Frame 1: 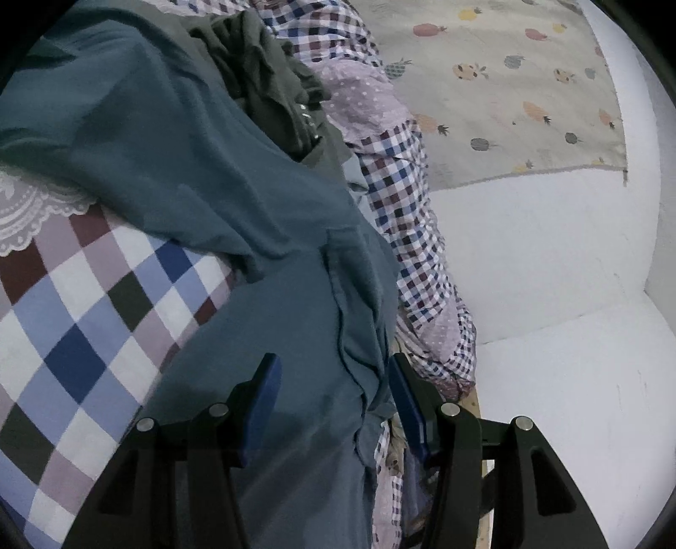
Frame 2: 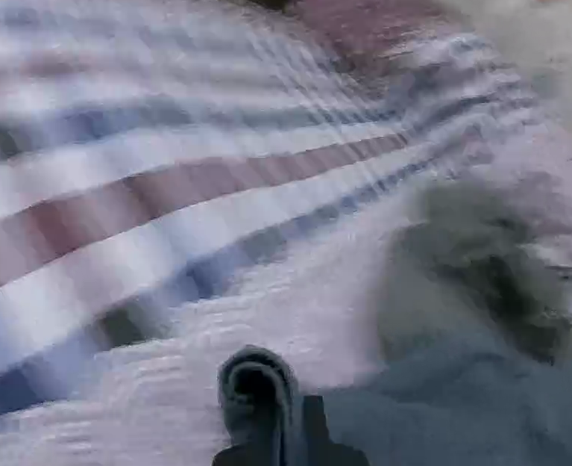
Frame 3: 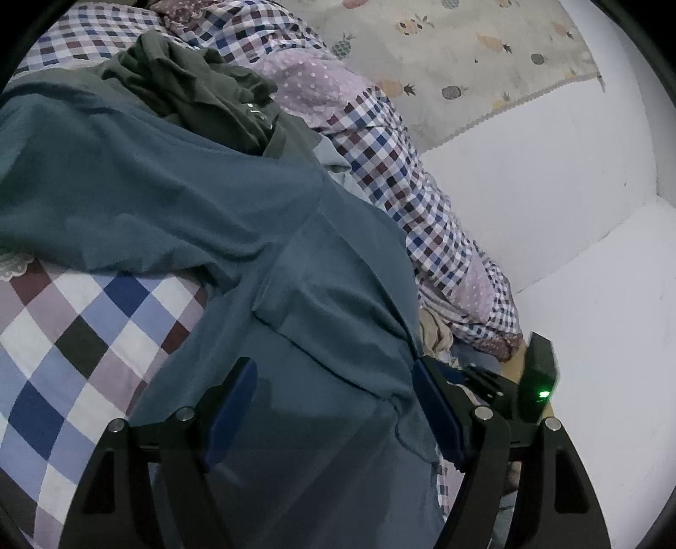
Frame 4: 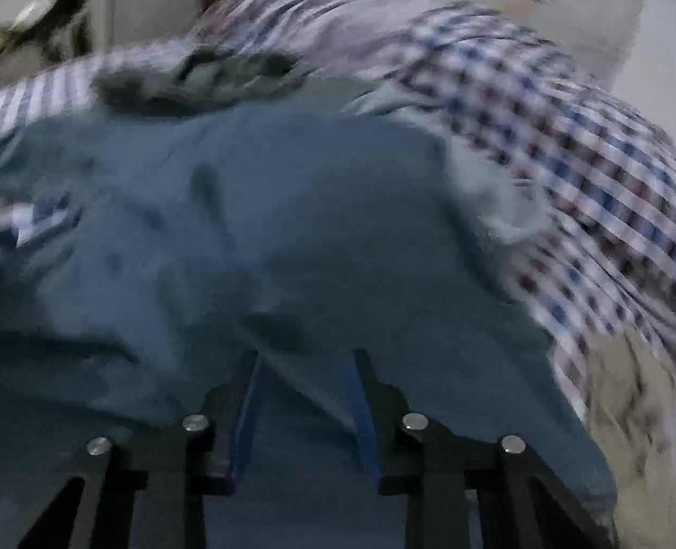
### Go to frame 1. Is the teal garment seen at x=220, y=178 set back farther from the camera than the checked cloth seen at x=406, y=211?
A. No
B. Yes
A

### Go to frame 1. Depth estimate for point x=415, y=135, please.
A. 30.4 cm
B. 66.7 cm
B

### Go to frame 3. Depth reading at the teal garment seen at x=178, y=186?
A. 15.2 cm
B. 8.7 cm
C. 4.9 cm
A

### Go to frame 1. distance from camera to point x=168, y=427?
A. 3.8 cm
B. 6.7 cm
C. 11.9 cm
B

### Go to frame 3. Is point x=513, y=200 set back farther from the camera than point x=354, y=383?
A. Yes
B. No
A

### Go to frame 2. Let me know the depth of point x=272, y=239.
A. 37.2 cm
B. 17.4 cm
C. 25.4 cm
C

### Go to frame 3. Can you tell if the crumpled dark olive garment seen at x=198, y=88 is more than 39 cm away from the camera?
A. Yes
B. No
B

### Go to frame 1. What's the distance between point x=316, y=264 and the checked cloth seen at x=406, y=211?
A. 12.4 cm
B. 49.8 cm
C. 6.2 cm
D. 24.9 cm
B

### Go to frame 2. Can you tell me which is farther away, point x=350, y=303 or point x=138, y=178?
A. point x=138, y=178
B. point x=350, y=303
B

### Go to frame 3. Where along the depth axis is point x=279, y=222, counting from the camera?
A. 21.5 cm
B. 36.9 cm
A

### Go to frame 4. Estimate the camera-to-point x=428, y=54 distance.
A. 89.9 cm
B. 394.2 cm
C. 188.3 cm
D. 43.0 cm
D

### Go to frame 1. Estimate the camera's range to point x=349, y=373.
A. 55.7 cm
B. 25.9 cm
B

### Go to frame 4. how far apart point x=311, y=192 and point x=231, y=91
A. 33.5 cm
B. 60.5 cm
A

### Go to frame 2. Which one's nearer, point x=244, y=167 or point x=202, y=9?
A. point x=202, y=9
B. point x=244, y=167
B

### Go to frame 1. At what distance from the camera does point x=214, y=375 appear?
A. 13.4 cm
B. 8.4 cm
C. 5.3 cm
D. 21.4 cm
A

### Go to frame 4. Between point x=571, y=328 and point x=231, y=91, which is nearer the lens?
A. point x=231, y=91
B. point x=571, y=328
B

